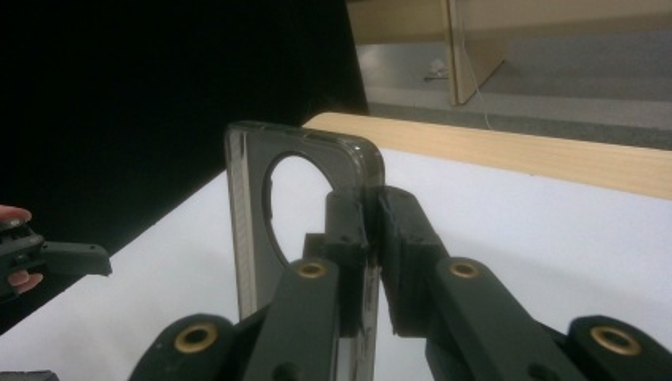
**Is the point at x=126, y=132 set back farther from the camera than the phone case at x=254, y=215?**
Yes

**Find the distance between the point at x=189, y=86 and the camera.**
Approx. 101.3 centimetres

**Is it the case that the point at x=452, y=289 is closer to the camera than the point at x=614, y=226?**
Yes

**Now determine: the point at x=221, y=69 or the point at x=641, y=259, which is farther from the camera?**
The point at x=221, y=69

